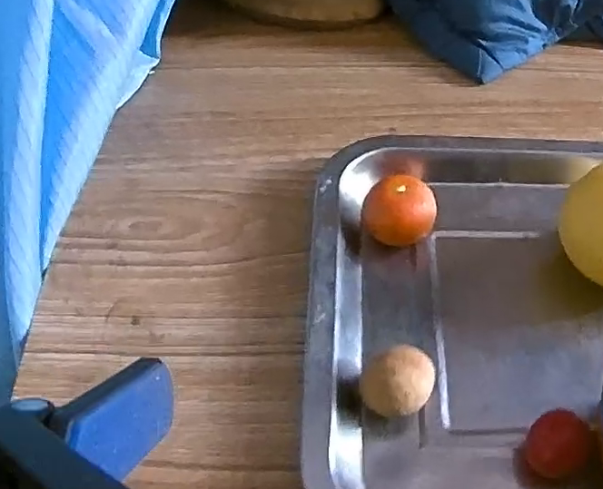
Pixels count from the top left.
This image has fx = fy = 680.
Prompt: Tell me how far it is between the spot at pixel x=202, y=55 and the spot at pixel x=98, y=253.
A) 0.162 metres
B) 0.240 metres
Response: A

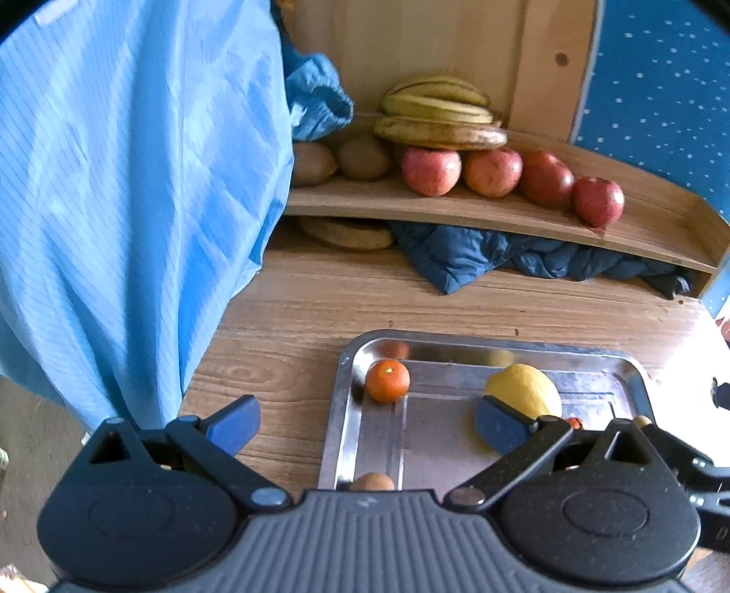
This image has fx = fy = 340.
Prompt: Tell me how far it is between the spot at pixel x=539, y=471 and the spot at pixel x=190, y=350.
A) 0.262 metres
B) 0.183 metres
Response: A

